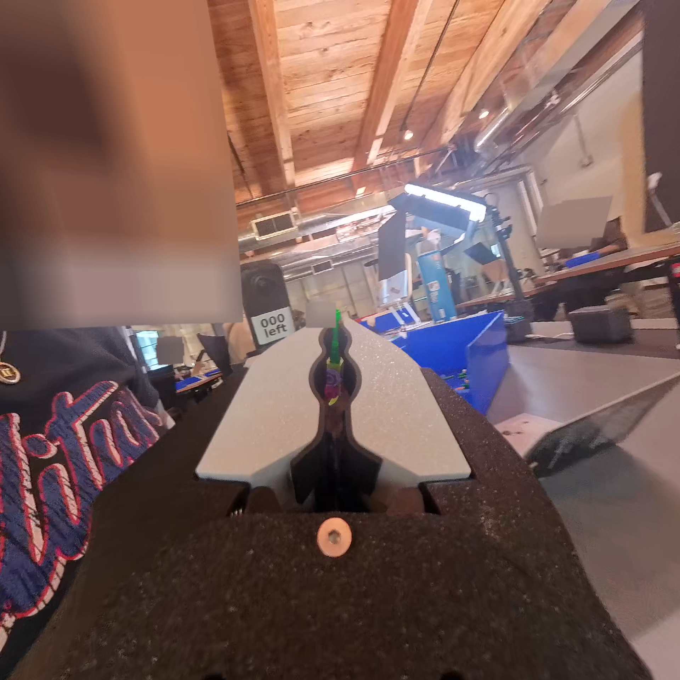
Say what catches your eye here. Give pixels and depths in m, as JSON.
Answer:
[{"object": "lego flower stem", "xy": [334, 358], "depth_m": 0.125}, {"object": "blue bin", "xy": [452, 349], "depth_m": 0.618}]

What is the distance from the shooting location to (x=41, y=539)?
6.17 inches

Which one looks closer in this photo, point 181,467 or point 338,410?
point 181,467

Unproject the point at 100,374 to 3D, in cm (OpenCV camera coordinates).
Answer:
(-21.4, 3.1, 25.5)

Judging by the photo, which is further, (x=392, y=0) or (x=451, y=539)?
(x=392, y=0)

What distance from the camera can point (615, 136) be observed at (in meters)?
3.813

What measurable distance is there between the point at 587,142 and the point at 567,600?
20.262 ft

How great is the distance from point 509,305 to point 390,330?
92.5 centimetres

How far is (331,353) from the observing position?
126mm

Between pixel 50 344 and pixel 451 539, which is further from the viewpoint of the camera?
pixel 50 344

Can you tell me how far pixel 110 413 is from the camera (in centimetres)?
23.9

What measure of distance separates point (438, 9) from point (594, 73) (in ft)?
8.426

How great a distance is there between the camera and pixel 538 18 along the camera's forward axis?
119.94 inches

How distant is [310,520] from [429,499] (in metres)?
0.026

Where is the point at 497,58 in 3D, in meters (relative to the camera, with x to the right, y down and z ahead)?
(1.683, -3.011, 3.049)

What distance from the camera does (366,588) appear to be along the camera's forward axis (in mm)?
44

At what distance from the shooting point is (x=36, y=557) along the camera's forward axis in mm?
151

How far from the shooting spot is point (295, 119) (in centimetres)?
347.3
